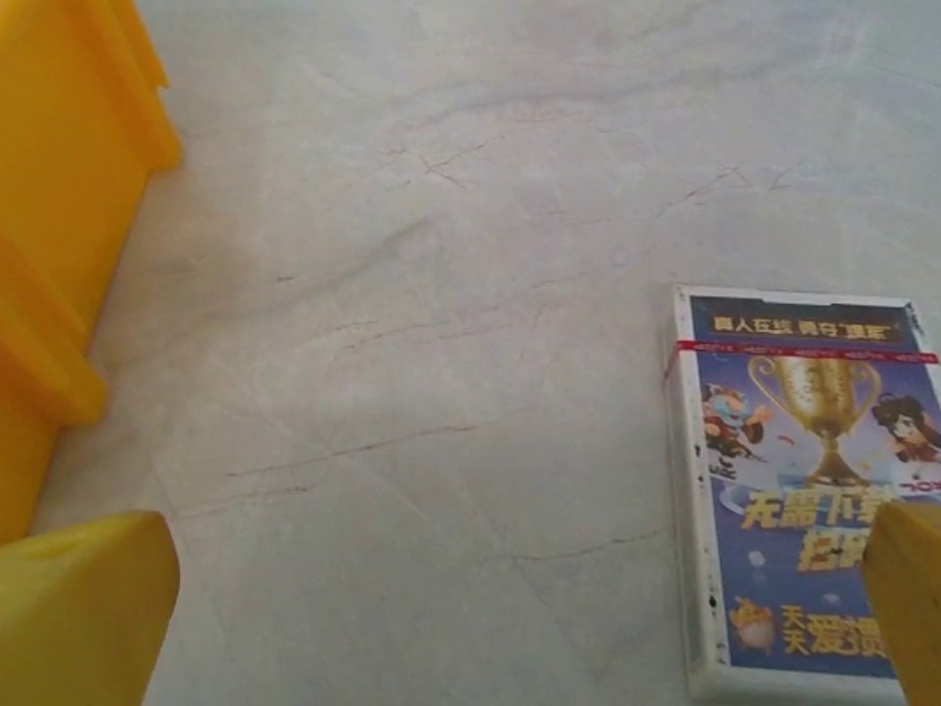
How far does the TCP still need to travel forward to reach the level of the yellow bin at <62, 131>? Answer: 0.098 metres
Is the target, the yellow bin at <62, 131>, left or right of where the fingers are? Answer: left
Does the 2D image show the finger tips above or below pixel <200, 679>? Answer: above
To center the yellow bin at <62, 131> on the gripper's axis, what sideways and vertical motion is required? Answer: left by 0.110 metres and up by 0.032 metres
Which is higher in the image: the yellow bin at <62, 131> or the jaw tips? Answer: the yellow bin at <62, 131>
